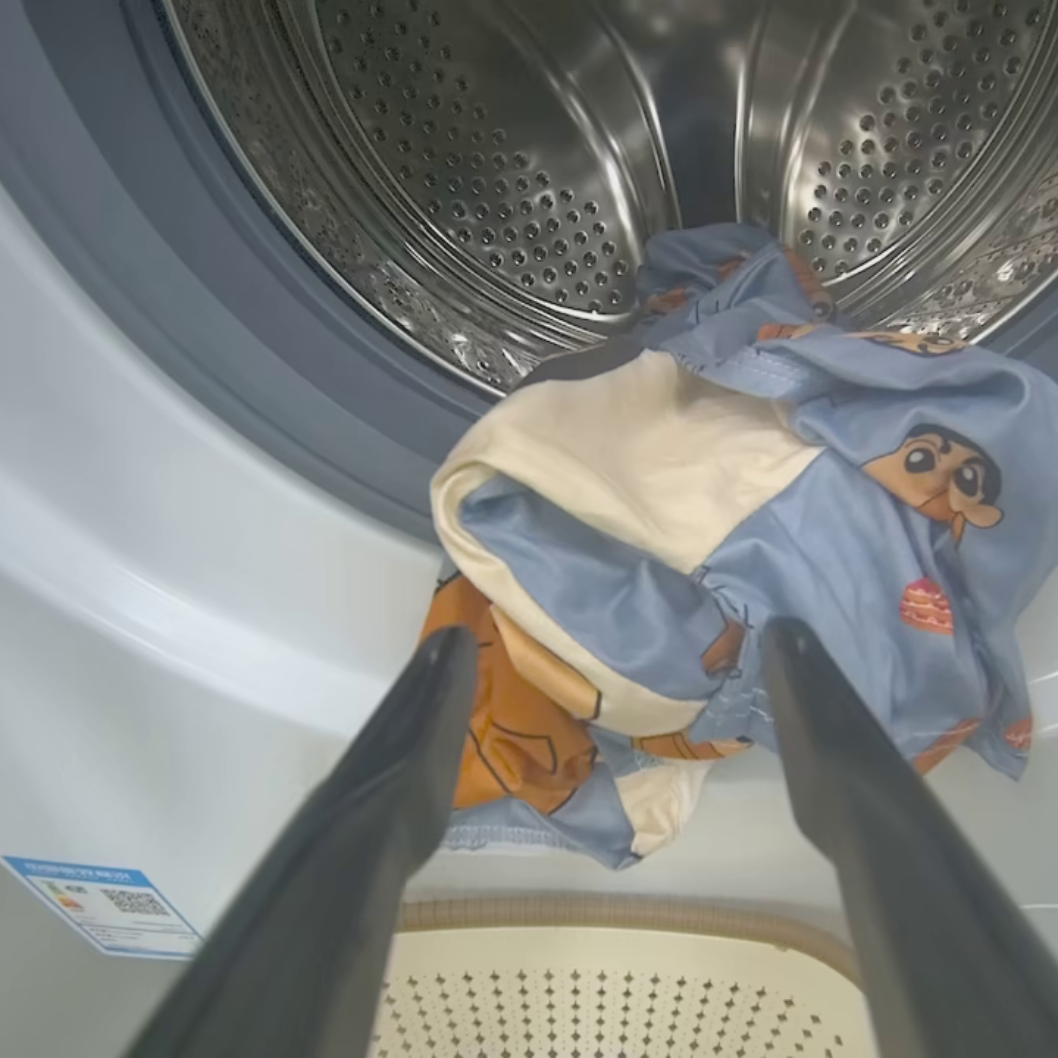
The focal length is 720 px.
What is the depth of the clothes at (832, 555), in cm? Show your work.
Actual span ≈ 15.8 cm
Edges: (438, 532), (1053, 568)
Span in pixels = √((1053 - 438)² + (568 - 532)²) = 616 px
Distance = focal length · actual span / span in pixels = 720 · 15.8 / 616 = 18.5 cm
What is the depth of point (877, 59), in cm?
41.8
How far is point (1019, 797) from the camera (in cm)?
25.7
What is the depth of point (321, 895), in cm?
6.4
